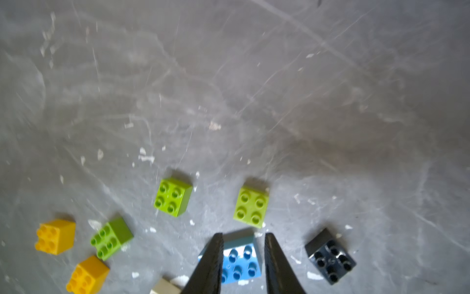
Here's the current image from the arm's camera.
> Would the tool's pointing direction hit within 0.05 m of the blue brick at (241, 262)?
no
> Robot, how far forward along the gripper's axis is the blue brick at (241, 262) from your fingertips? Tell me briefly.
Roughly 0.044 m ahead of the tips.
